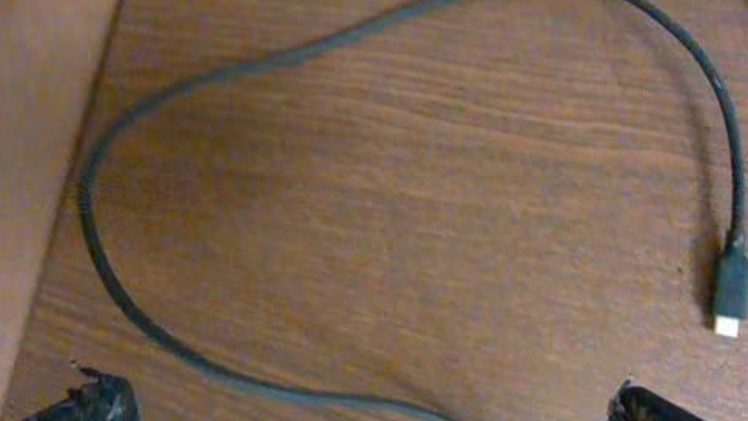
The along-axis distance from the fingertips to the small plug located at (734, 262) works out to 9.7 centimeters.
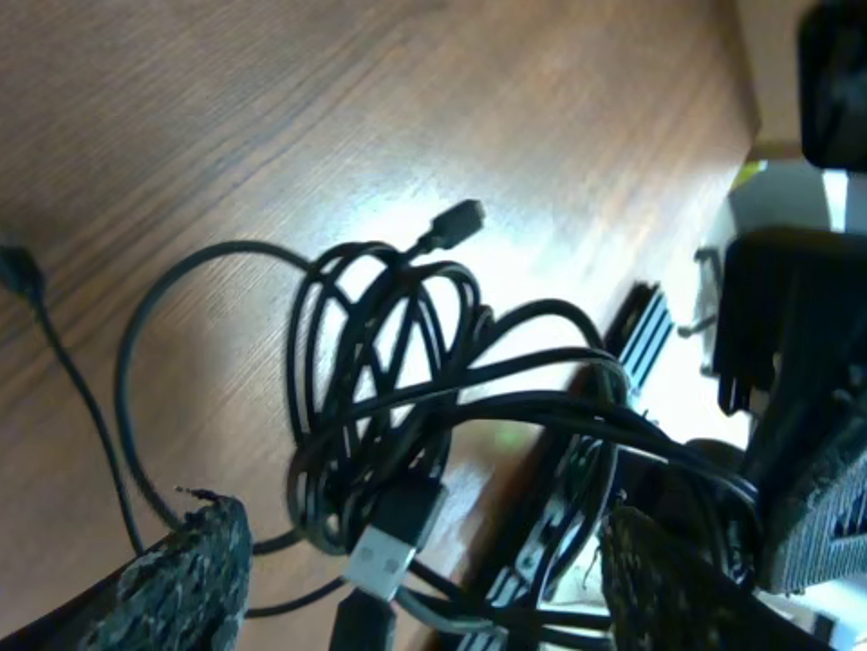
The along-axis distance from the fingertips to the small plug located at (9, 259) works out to 14.9 centimeters.
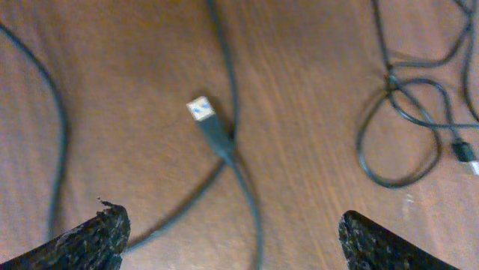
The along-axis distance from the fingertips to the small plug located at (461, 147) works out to 11.4 centimeters.
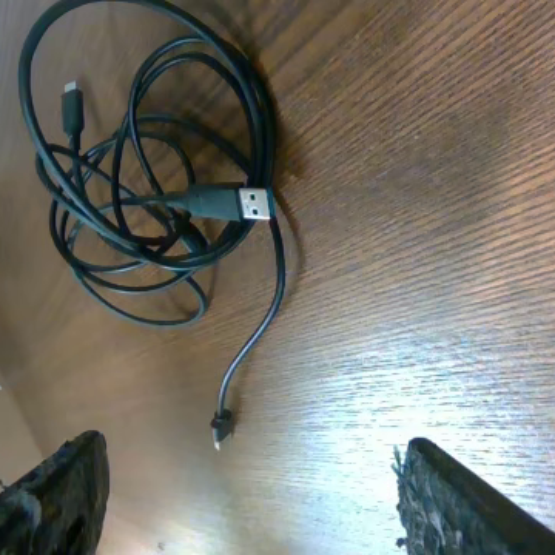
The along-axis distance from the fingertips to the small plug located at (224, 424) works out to 16.4 centimeters.
